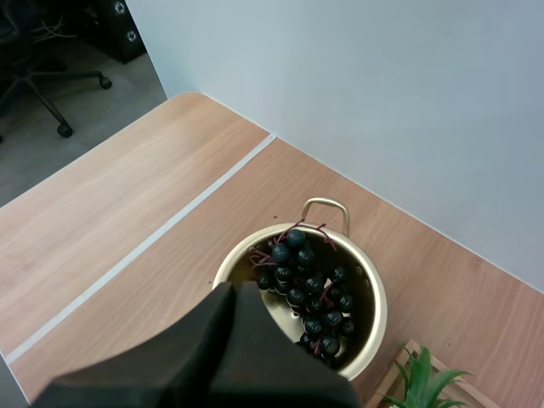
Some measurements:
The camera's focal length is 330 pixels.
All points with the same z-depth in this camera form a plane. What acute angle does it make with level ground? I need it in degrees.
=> 35 degrees.
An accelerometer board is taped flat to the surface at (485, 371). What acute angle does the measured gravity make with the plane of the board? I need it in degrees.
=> 90 degrees.
